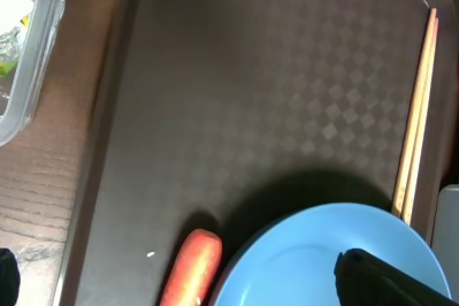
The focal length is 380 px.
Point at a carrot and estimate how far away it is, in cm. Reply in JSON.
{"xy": [198, 257], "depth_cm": 26.3}
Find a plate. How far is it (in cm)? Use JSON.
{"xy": [275, 305], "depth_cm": 30.0}
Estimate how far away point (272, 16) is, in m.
0.309
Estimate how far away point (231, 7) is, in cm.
30.1
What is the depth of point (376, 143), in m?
0.327
